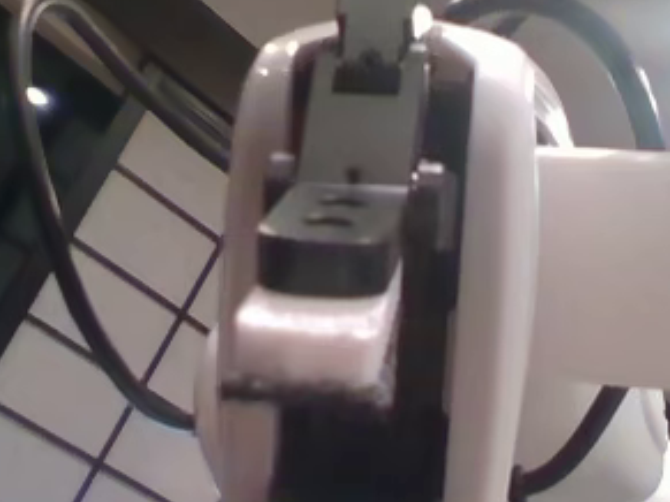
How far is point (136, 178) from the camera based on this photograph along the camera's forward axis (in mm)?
2689

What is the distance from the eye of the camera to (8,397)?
8.177ft

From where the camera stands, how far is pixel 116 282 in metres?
2.645

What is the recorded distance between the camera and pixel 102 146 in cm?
267.2

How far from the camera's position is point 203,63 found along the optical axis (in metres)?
2.670

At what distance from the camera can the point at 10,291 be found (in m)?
2.540

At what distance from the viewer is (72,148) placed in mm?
2674

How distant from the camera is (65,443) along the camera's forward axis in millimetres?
2528

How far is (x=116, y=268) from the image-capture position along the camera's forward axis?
2645mm
